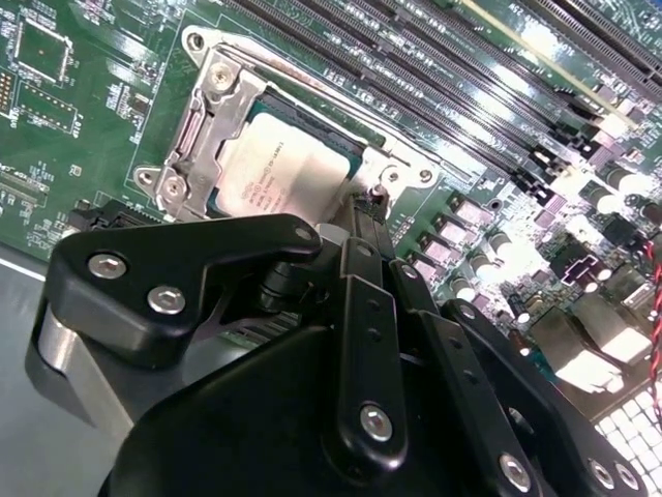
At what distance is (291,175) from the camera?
0.150 meters

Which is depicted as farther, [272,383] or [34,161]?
[34,161]

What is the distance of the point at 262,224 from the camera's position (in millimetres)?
110

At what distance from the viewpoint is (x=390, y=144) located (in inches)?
5.93

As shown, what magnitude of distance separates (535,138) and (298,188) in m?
0.088

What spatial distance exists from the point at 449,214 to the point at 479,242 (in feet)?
0.066

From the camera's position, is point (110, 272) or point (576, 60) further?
point (576, 60)

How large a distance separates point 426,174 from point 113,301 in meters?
0.121

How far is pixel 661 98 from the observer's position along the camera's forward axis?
13.7 cm

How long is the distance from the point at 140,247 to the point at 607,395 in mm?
193

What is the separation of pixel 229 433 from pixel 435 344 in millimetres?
51

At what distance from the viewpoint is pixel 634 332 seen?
0.161 meters

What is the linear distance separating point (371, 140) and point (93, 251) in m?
0.103

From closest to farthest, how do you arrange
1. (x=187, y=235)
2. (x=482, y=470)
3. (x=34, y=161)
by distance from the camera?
(x=482, y=470)
(x=187, y=235)
(x=34, y=161)

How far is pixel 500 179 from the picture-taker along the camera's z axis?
158 millimetres

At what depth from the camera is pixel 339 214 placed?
0.156 m

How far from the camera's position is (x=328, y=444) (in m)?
0.064

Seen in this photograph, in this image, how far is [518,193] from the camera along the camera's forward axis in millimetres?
161

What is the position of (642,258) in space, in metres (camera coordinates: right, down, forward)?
(0.117, 0.005, 0.152)

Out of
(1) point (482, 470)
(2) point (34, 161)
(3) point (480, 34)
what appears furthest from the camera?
(2) point (34, 161)

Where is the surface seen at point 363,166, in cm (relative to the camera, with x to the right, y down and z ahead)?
(1.2, -2.8, 14.7)

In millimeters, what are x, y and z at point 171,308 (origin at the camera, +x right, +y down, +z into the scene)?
(-28, 11, 72)

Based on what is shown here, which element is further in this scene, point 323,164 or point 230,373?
point 323,164
